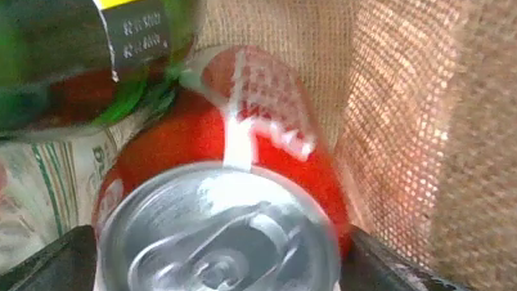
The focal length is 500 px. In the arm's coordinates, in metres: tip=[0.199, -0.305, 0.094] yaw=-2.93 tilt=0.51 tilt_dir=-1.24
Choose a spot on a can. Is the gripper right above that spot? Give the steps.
Can: at (221, 219)
Where the gripper would land: (214, 232)
Error right in the picture ≈ 0.005 m
Error up in the picture ≈ 0.022 m
Picture right, in the arm's axes = (cos(yaw), sin(yaw)) = (cos(-2.93), sin(-2.93)) = (-0.978, -0.210)
Picture up, in the arm's axes = (-sin(yaw), cos(yaw)) = (0.210, -0.978)
Move = error right · picture right + error up · picture up = 0.005 · (-0.978, -0.210) + 0.022 · (0.210, -0.978) = (0.000, -0.023) m
Goal = tip + move = (0.199, -0.305) + (0.000, -0.023) = (0.199, -0.328) m
Length of the move = √(0.000² + (-0.023)²) = 0.023 m
Lined up (within 0.02 m)? 0.023 ≥ 0.02, so no
